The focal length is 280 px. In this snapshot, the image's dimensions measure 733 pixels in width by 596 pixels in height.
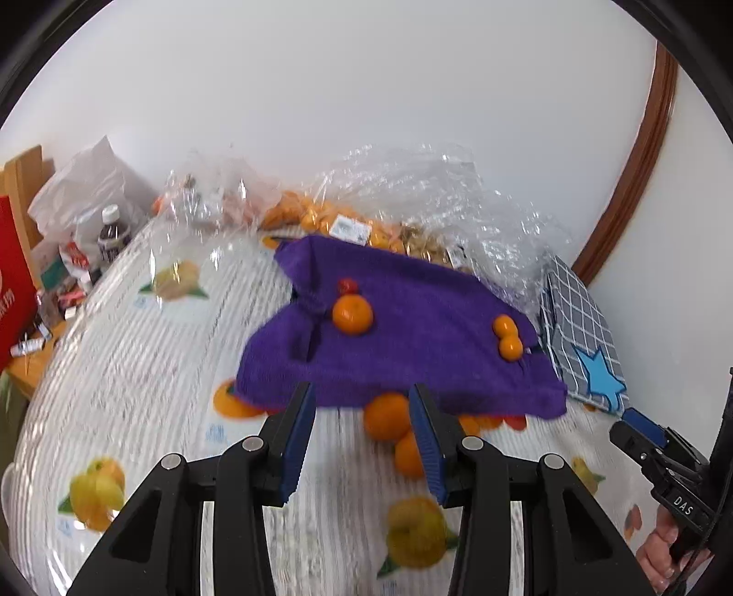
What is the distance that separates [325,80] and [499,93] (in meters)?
0.315

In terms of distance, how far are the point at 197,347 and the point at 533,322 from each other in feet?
1.682

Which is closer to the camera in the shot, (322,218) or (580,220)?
(322,218)

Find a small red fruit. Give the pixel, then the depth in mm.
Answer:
(347, 286), 321 mm

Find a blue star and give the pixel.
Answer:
(602, 378)

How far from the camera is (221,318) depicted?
258mm

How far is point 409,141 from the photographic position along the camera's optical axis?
1.397 ft

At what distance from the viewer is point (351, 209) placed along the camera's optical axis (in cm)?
42.8

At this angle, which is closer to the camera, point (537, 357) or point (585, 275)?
point (537, 357)

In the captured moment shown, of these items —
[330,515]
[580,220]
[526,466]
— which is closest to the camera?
[526,466]

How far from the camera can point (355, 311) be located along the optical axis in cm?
27.7

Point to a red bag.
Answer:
(14, 284)

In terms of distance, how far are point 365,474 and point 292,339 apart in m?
0.123

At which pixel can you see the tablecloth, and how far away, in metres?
(138, 367), 0.188 metres

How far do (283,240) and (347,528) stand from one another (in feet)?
1.183

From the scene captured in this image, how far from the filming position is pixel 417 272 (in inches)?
15.41

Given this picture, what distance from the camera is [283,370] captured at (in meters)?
0.204

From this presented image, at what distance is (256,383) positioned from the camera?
205mm

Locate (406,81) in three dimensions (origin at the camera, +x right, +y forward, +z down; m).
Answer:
(0.074, 0.345, -0.397)

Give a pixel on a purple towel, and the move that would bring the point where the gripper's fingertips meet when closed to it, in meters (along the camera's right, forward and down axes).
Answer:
[412,330], offset (0.059, 0.195, -0.020)

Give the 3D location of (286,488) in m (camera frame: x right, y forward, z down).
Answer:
(-0.022, 0.068, 0.048)

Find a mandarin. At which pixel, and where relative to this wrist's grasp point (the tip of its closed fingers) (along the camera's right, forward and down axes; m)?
[352, 314], offset (-0.010, 0.145, -0.038)

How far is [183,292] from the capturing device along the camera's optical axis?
0.262m
